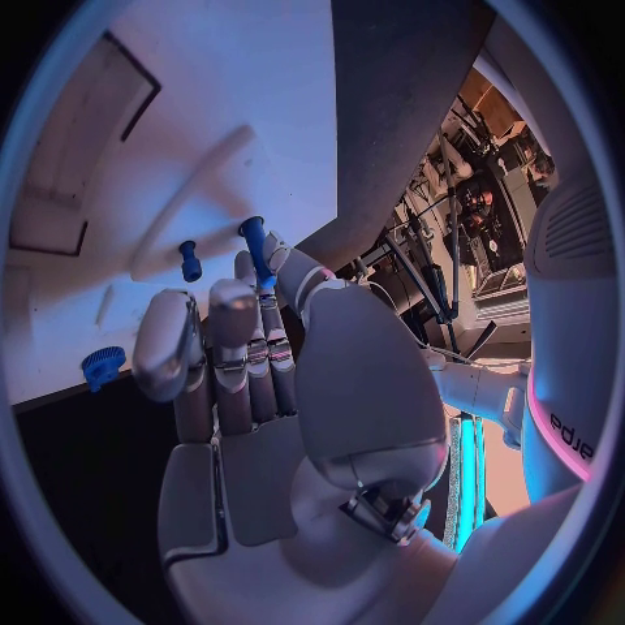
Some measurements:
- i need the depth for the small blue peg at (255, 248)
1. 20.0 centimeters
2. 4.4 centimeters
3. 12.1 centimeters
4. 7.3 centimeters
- 3.
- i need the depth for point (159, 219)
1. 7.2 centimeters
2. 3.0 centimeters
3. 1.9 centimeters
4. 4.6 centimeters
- 1.
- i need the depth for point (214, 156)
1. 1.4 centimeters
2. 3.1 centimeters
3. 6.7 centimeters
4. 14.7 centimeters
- 3.
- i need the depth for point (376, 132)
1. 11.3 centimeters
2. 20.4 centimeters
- 1.
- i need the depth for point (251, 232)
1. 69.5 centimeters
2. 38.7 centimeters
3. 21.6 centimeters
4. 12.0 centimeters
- 4.
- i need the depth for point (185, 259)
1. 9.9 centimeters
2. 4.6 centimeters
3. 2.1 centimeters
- 1.
